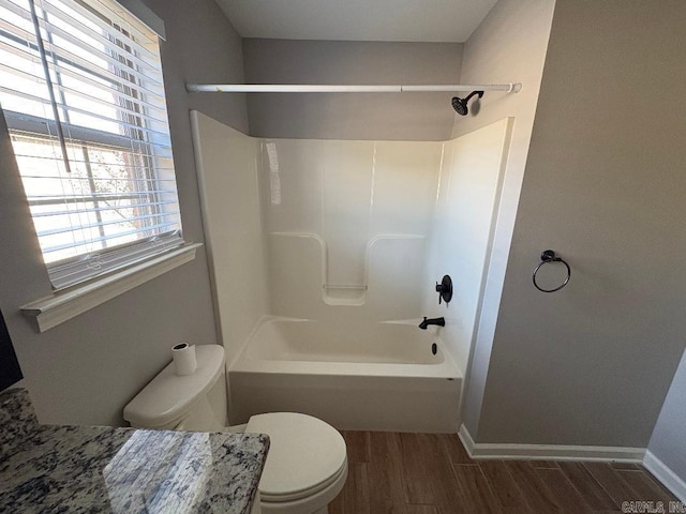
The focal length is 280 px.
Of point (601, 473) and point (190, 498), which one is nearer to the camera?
point (190, 498)

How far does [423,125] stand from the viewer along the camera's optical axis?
2.02 meters

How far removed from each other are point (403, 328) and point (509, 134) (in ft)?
5.09

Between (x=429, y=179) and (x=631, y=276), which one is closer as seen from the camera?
(x=631, y=276)

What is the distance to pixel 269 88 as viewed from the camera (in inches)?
46.4

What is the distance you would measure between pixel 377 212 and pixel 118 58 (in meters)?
1.65

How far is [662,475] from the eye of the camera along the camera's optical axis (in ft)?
4.61

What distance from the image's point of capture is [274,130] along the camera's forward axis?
202cm

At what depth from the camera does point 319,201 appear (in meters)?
2.15

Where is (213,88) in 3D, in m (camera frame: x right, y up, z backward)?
(-0.54, 0.70, -1.16)

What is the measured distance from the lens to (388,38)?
1803 millimetres

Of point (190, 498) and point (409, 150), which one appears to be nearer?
point (190, 498)

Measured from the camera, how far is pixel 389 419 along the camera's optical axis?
1630 millimetres

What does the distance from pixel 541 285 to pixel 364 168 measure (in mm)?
1358

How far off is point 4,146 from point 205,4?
4.05 ft

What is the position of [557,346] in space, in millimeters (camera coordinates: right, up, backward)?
(1034, -430, -1342)

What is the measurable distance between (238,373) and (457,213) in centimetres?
159

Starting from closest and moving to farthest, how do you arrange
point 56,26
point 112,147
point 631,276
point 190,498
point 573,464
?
point 190,498
point 56,26
point 112,147
point 631,276
point 573,464

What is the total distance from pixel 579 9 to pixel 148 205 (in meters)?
1.66

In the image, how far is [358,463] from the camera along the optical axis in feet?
4.87

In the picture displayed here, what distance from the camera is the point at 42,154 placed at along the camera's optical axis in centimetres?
64

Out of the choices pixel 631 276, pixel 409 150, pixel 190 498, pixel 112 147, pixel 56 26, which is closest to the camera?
pixel 190 498

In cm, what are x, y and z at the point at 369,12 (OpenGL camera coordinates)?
(14, 133, -152)
